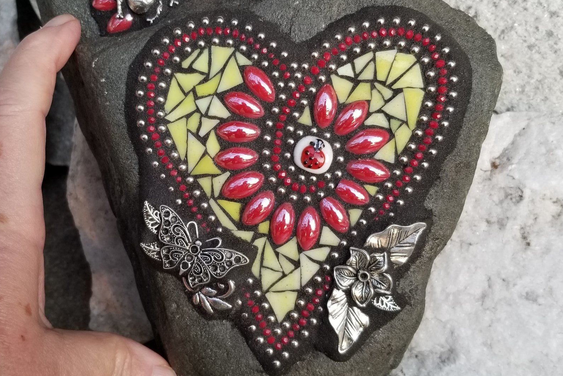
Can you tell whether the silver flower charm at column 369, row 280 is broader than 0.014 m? Yes.
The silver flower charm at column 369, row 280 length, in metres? 0.052 m.
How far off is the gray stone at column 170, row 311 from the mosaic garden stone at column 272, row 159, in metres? 0.069 m.
